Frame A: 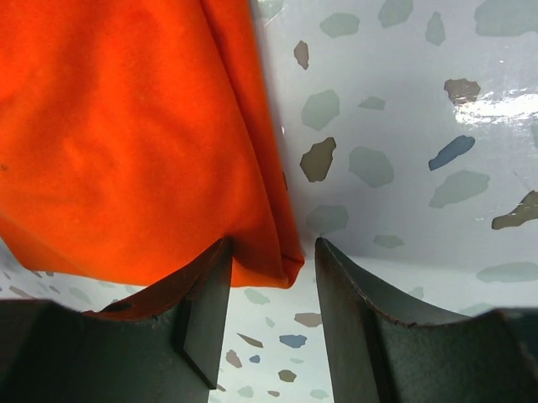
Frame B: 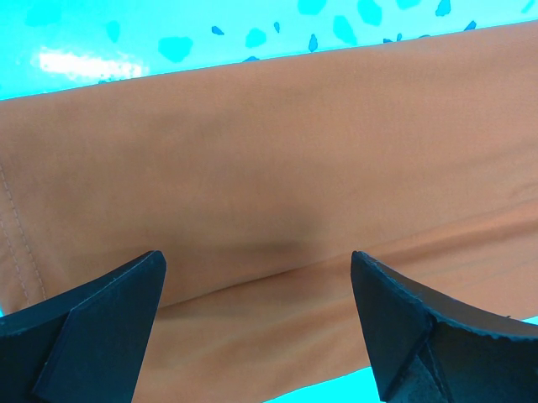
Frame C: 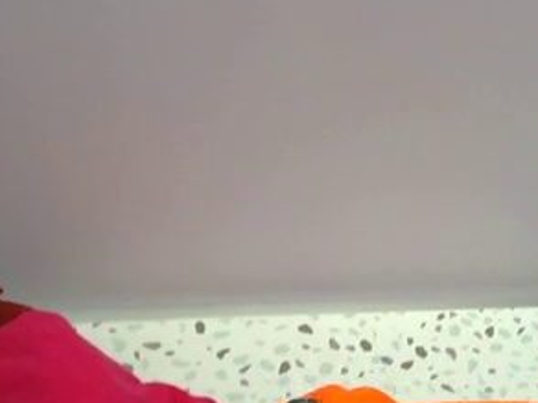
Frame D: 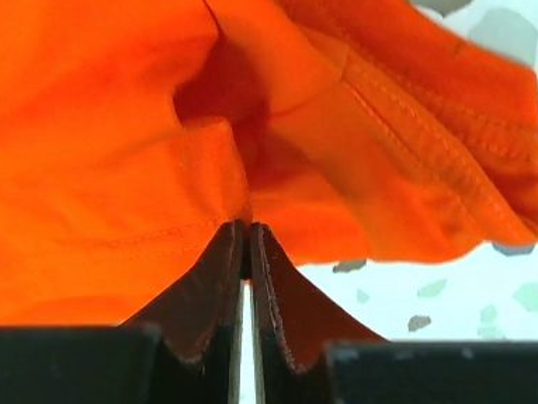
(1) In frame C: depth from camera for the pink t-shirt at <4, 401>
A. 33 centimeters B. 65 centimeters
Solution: B.
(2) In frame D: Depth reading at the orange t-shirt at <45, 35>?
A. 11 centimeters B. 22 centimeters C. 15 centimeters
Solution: C.
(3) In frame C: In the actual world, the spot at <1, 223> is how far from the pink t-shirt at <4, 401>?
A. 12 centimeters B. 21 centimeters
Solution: B.
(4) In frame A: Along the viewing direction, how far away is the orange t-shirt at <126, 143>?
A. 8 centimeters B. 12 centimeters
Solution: B.
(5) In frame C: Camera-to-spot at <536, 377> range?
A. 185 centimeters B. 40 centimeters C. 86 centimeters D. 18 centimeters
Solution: C.
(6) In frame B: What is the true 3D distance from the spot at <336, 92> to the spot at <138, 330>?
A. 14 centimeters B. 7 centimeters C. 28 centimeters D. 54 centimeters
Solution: A.
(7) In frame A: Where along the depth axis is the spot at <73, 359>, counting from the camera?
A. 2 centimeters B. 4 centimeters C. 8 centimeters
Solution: B.
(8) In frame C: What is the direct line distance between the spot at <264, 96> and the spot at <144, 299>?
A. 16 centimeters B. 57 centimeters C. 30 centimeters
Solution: C.
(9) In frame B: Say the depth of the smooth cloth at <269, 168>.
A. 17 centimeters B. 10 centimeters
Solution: A.
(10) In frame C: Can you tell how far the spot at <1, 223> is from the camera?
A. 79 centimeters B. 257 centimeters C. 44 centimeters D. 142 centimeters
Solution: A.
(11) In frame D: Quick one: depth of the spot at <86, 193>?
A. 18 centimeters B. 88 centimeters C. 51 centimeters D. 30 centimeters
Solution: A.
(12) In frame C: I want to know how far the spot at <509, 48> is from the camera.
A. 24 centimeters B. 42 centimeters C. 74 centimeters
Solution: C.
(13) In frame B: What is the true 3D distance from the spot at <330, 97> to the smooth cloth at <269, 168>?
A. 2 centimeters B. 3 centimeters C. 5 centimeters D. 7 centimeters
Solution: C.
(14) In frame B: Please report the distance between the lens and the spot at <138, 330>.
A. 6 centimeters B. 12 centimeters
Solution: B.
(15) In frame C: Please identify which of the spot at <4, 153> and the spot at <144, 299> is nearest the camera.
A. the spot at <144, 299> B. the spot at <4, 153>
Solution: B.
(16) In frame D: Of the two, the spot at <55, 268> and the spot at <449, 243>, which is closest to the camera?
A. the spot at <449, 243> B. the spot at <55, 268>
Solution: A.
